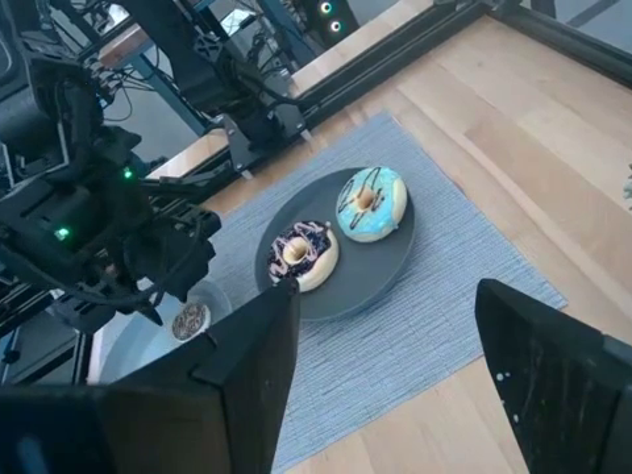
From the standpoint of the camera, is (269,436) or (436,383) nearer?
(269,436)

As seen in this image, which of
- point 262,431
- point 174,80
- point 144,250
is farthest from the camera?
point 174,80

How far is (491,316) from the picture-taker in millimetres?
94

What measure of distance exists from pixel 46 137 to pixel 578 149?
1.515ft

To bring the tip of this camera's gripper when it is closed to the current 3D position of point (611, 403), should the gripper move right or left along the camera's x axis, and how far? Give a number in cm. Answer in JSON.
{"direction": "right", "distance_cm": 2.3}

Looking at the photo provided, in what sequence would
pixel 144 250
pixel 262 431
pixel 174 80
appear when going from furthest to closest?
pixel 174 80, pixel 144 250, pixel 262 431

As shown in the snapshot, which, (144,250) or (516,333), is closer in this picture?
(516,333)

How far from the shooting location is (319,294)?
0.444 metres

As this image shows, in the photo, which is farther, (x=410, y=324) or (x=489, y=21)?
(x=489, y=21)

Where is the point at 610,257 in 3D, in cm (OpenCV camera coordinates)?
(23.3, 1.6, 31.9)

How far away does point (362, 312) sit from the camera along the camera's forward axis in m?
0.412

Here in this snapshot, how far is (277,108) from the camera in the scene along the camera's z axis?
66.1 cm

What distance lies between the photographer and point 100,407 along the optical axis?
3.6cm

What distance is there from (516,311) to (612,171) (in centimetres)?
35.8

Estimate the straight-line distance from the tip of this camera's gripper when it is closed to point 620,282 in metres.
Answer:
0.290

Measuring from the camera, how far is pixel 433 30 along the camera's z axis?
594 mm

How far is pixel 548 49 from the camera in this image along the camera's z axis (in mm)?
481

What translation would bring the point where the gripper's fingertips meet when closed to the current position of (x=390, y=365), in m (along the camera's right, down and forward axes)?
(0.046, 0.094, 0.259)

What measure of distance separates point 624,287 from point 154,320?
0.447 metres

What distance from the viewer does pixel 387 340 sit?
381 millimetres

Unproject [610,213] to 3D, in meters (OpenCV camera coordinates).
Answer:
(0.246, -0.019, 0.337)

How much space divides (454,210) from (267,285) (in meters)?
0.214

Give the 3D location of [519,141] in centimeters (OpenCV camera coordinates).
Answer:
(21.3, -10.0, 42.8)

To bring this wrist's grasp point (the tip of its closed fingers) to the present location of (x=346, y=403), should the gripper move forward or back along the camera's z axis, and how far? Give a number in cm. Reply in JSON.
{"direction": "forward", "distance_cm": 26.0}

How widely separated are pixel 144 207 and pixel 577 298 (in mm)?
380

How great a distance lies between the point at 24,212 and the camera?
0.324 m

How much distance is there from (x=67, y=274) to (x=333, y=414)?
0.243 metres
